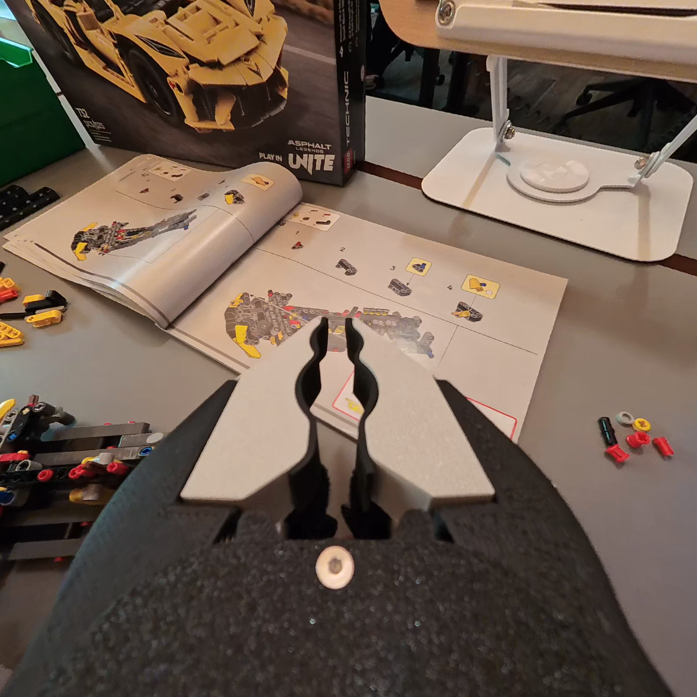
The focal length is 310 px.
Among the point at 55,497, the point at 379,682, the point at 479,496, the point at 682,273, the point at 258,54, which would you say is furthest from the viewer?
the point at 258,54

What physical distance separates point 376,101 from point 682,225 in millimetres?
400

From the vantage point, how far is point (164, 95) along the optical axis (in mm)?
339

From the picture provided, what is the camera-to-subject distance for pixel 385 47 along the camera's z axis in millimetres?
1992

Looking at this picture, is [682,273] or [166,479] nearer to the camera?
[166,479]

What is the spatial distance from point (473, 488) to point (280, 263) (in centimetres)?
25.3

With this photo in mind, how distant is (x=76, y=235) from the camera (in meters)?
0.32

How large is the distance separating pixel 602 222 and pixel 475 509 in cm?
33.6

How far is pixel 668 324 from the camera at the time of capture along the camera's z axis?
0.23m

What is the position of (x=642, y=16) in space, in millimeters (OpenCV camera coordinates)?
(151, -170, 167)

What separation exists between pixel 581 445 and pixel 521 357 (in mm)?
62

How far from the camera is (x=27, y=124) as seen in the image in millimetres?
378

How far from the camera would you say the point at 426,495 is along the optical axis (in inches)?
2.51

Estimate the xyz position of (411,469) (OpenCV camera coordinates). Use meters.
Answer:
(0.014, 0.027, 0.069)

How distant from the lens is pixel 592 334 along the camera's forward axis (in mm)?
228

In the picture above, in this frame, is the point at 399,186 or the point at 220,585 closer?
the point at 220,585

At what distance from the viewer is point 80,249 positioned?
0.31m

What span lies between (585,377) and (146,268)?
0.33 metres

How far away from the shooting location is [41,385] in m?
0.23

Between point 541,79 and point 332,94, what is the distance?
265.3 centimetres

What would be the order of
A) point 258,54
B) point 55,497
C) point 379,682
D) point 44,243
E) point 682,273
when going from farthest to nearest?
point 44,243, point 258,54, point 682,273, point 55,497, point 379,682

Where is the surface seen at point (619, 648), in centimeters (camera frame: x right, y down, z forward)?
(3.9, 4.3, 4.5)
